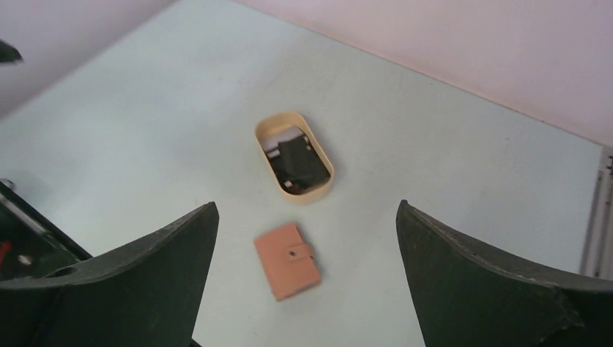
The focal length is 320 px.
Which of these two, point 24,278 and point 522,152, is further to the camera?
point 522,152

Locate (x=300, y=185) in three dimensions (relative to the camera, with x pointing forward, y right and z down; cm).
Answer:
(56.5, -1.1, 2.2)

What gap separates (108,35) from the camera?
2.763ft

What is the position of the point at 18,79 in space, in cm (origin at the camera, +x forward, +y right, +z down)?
(72.6, -65.8, -21.4)

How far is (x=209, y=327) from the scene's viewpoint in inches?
18.47

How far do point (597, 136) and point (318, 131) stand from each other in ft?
1.869

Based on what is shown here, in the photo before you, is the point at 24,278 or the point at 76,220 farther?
the point at 76,220

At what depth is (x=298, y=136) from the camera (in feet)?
2.034

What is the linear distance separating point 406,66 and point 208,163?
1.655ft

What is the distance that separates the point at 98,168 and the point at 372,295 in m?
0.561

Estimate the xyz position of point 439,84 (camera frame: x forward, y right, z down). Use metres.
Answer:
(0.714, 0.303, -0.201)

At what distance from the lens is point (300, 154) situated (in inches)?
23.57

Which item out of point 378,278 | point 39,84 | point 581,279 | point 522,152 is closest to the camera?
point 581,279

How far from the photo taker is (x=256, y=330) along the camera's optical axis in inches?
18.32

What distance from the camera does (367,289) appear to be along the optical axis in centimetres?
49.2

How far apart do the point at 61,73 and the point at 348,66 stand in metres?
0.714

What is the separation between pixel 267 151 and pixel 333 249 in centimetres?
22.0

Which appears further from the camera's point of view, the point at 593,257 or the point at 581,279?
the point at 593,257

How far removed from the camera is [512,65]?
24.45 inches

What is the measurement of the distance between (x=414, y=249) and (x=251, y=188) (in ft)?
1.596

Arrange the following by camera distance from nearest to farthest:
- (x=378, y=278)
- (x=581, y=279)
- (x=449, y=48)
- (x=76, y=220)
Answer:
(x=581, y=279)
(x=378, y=278)
(x=76, y=220)
(x=449, y=48)

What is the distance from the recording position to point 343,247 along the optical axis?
0.528 m

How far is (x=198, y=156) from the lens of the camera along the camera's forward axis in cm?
62.6
